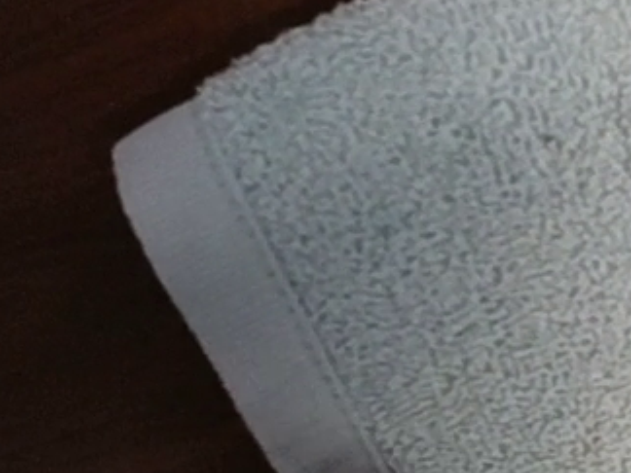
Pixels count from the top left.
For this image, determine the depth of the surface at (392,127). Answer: ~99 millimeters.
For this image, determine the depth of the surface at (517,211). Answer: ~98 millimeters.
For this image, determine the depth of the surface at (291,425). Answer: ~106 millimeters.
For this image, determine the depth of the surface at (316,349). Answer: ~104 millimeters.
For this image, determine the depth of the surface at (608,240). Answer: ~97 millimeters.
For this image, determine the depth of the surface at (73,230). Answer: ~111 millimeters.
